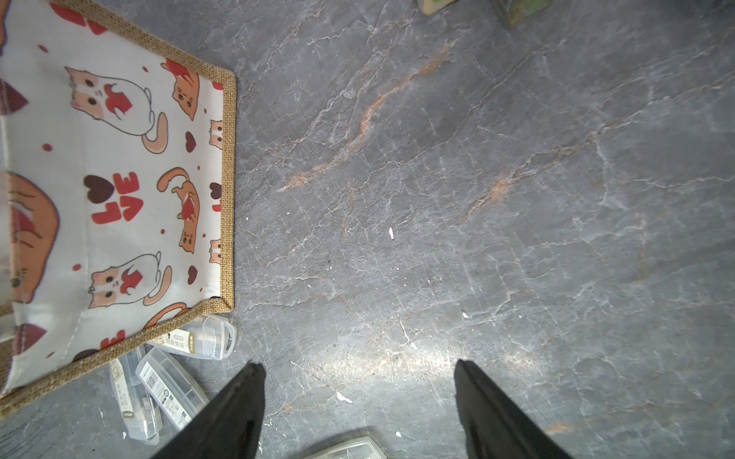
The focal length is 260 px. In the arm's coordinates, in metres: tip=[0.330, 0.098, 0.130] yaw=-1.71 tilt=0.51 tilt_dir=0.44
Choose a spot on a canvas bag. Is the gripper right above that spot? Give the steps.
Canvas bag: at (118, 112)
Spot straight below the gripper: (405, 288)
Gap right in the image ≈ -0.164 m
Gap up in the image ≈ 0.114 m
Image right, in the arm's axes = (cos(yaw), sin(yaw)) = (cos(-1.71), sin(-1.71)) = (-0.139, -0.990)
Image up, in the arm's axes = (-sin(yaw), cos(yaw)) = (0.990, -0.139)
Move = gap right · image right + gap up · image up = -0.164 · (-0.139, -0.990) + 0.114 · (0.990, -0.139) = (0.136, 0.147) m
New position = tip + move = (0.330, 0.098) + (0.136, 0.147) = (0.466, 0.245) m
Distance to move = √(0.136² + 0.147²) = 0.200 m
Lined up (within 0.02 m)? 0.200 ≥ 0.02, so no
